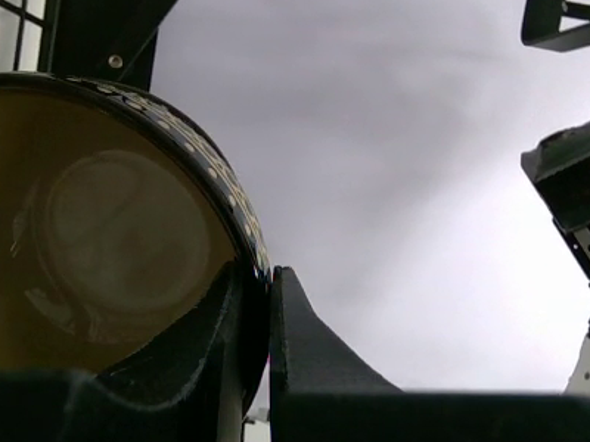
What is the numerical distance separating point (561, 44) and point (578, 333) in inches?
28.03

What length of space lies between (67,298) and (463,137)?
1.914 feet

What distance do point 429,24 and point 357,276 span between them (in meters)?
0.329

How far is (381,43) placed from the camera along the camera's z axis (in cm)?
62.1

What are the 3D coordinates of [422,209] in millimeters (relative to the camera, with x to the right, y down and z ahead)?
(159, -14, 724)

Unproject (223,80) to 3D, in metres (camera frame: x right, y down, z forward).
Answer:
(-0.079, -0.155, 0.630)

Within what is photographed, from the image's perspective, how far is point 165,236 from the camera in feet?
0.550

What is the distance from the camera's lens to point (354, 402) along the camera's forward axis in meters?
0.034

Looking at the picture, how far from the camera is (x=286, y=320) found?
10.2 cm

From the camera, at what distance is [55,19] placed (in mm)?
245

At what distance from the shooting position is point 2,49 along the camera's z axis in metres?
0.208

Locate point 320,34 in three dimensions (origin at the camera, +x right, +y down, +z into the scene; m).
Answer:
(0.027, -0.199, 0.612)

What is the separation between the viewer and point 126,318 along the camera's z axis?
17.5cm

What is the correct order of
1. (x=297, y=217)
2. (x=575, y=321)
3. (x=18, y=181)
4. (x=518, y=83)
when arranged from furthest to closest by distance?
(x=575, y=321), (x=297, y=217), (x=518, y=83), (x=18, y=181)

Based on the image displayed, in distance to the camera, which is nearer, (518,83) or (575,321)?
(518,83)

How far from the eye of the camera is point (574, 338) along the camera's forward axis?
2.771 feet

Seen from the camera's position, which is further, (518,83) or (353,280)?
(353,280)

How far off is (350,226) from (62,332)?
0.573m

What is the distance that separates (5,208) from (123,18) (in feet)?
0.396

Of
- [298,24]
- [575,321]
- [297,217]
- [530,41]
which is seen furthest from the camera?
[575,321]

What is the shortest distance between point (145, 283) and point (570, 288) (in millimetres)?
759

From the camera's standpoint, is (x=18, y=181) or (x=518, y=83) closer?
(x=18, y=181)

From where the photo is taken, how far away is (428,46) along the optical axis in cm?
62.5
